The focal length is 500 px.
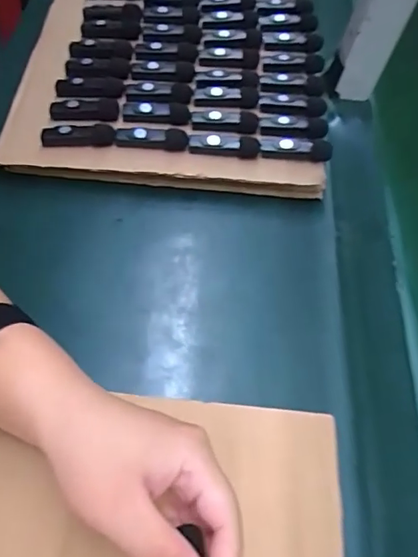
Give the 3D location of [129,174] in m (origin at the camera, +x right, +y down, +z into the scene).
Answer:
(-0.071, -0.093, 0.438)

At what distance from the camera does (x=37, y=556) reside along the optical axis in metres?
0.333

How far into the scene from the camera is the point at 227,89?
0.466 m

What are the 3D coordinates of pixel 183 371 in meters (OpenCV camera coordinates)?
(-0.019, 0.068, 0.381)

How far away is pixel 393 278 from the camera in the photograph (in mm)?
442

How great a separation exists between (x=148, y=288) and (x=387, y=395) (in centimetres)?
20.2

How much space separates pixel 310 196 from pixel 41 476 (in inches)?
12.11

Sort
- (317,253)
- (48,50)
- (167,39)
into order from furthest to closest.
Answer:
(48,50) > (167,39) > (317,253)

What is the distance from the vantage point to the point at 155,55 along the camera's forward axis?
1.597 feet

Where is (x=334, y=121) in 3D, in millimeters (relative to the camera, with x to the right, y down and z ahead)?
(130, -163, 501)

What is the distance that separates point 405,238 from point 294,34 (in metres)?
0.249

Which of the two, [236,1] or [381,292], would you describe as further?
[236,1]

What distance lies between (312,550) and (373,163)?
33.8 cm

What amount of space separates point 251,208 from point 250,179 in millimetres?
29

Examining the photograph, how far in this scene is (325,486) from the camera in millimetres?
350

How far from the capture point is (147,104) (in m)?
0.446

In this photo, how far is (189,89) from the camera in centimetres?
47.1

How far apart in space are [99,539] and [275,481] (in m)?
0.120

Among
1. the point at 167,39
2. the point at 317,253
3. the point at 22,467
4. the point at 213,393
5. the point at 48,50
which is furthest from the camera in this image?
the point at 48,50

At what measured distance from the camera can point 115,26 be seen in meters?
0.503

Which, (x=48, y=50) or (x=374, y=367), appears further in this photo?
(x=48, y=50)

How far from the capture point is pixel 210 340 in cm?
39.5

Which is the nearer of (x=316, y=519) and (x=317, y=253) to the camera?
(x=316, y=519)
